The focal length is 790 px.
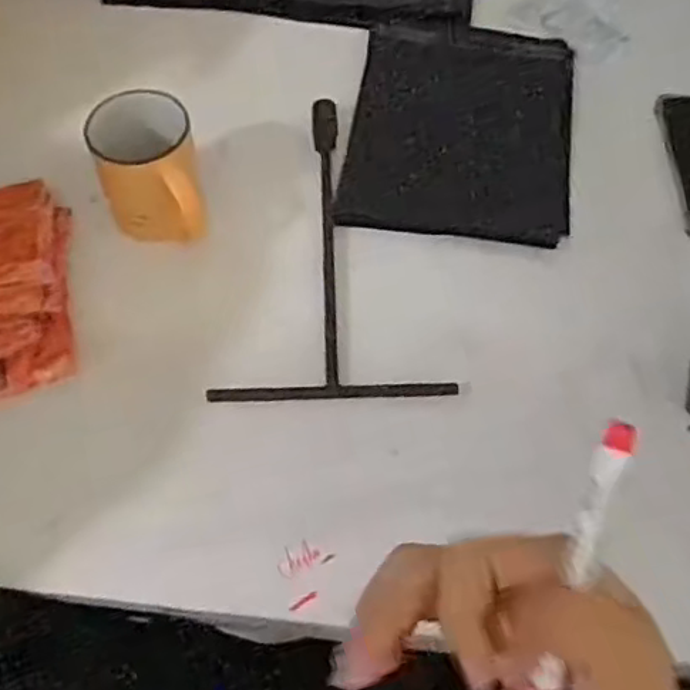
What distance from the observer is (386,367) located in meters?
0.60

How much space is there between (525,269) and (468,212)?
81 millimetres

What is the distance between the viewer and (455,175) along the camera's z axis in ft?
2.22

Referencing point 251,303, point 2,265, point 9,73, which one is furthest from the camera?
point 9,73

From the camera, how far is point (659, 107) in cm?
73.6

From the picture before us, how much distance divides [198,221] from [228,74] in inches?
8.81

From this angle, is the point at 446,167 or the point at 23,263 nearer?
the point at 23,263

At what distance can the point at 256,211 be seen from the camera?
67.3 cm

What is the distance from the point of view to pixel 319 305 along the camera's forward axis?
621 mm

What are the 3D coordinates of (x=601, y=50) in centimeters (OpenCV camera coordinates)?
(25.6, -29.5, 78.3)

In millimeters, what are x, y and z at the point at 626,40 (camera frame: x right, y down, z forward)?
(278, -301, 772)

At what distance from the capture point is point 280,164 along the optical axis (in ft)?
2.25

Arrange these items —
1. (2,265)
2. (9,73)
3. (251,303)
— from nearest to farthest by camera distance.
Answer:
(2,265) → (251,303) → (9,73)

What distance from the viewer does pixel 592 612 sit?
0.831 ft

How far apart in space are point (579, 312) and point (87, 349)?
1.278 ft

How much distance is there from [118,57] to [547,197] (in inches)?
16.86

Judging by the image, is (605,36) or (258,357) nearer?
(258,357)

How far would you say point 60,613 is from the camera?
0.52 meters

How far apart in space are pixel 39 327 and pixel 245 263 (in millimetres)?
174

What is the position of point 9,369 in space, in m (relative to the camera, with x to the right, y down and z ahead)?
(-0.243, 0.017, 0.571)

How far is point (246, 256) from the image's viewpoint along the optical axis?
2.175 ft

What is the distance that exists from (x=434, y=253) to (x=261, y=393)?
0.18 m

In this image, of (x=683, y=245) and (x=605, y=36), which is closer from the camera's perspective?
(x=683, y=245)
